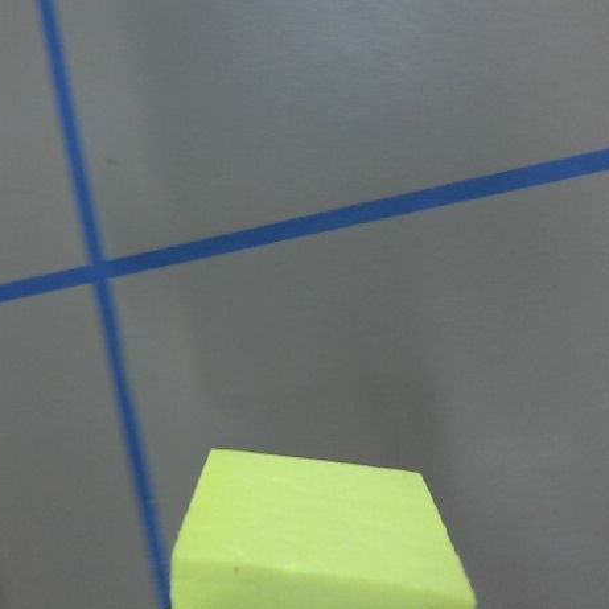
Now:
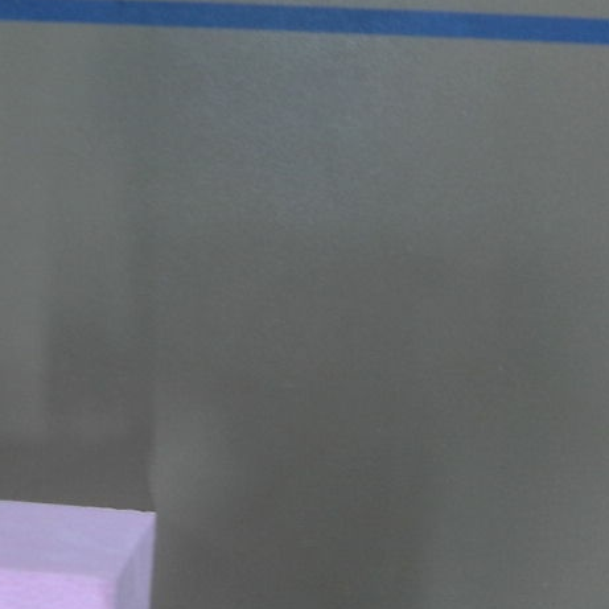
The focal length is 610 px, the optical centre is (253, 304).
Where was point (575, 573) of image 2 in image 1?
out of view
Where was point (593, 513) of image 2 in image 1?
out of view
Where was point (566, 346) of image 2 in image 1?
out of view
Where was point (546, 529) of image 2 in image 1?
out of view
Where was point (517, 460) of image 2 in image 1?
out of view
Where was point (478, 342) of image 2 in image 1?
out of view
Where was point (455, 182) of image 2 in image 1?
out of view
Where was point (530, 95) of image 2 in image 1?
out of view
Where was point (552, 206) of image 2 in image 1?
out of view
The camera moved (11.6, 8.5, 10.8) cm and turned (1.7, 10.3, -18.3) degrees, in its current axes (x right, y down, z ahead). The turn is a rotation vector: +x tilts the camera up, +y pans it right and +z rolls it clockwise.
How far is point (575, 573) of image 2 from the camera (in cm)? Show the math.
In image 1: out of view, so can't triangulate
Depth ≈ 22.3 cm
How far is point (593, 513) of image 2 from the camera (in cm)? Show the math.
In image 1: out of view, so can't triangulate
Depth ≈ 22.4 cm
